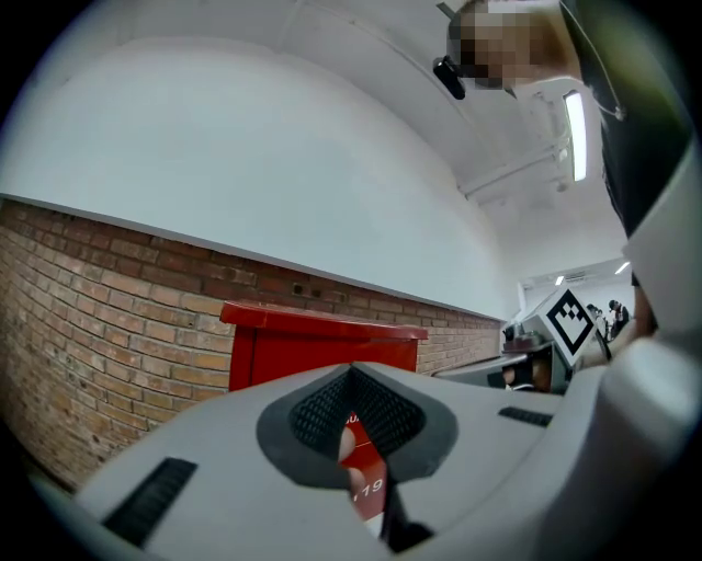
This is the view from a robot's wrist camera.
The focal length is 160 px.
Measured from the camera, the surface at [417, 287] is 79 centimetres away.
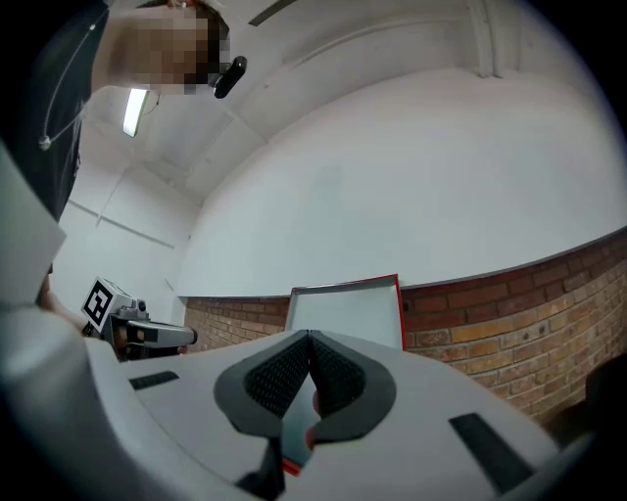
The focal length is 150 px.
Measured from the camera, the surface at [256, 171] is 127 centimetres away.
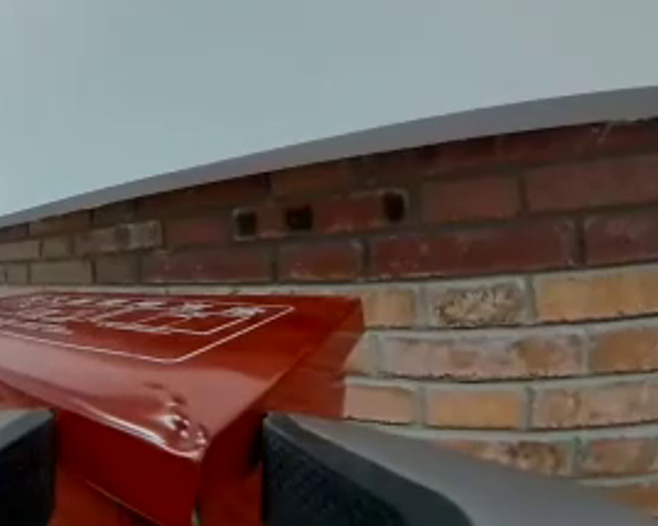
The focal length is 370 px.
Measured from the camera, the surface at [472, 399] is 47 centimetres away.
